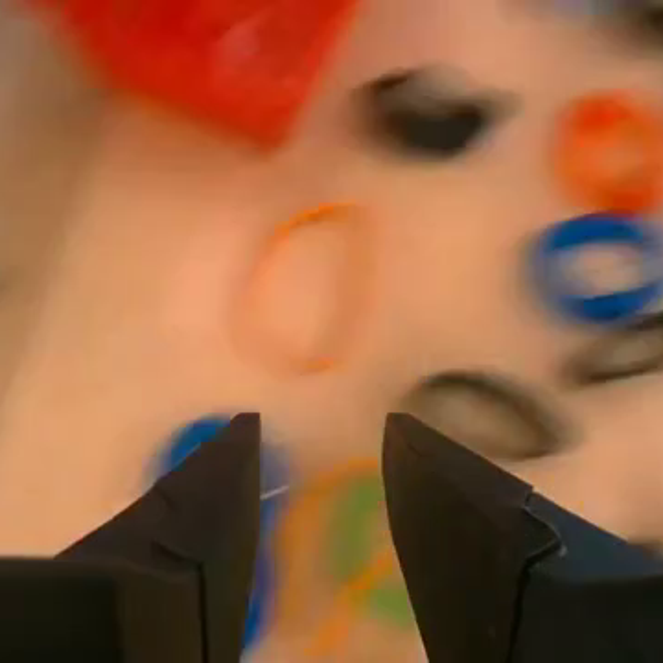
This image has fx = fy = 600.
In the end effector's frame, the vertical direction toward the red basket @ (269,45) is up.
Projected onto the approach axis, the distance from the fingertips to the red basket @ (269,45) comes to 19.9 centimetres.
